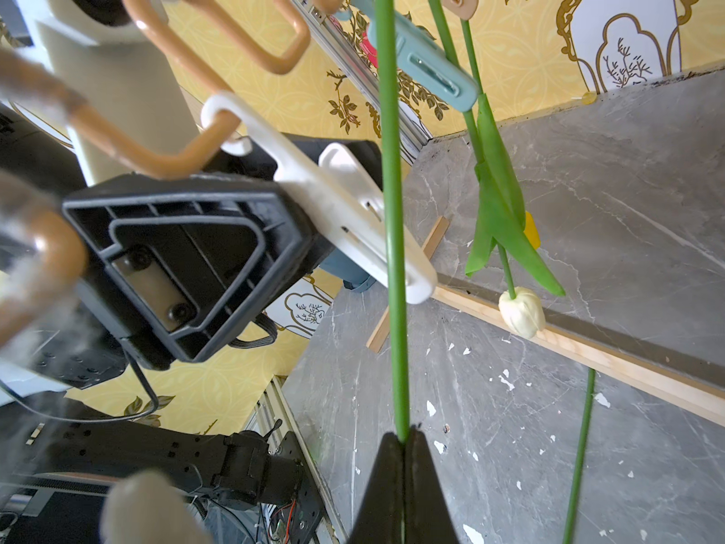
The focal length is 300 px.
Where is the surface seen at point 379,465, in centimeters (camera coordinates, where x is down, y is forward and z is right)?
(4.7, 8.0, 0.5)

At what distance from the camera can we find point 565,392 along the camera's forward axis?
29.5cm

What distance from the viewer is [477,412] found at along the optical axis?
35.8 centimetres

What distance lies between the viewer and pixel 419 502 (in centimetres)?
6.5

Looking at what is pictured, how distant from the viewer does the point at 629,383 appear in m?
0.251

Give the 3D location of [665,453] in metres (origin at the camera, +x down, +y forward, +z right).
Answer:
(0.137, 0.220, 0.246)

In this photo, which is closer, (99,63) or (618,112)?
(99,63)

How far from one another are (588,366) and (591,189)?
23.4 cm

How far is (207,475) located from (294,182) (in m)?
0.491

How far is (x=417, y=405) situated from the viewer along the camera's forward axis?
16.92 inches

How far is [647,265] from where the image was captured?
0.957ft

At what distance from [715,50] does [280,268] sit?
59.7 cm

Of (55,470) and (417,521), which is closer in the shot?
(417,521)

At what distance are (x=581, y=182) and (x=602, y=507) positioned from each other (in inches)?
14.29

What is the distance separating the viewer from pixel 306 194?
96 millimetres

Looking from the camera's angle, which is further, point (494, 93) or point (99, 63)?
point (494, 93)

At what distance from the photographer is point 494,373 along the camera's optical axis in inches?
14.33
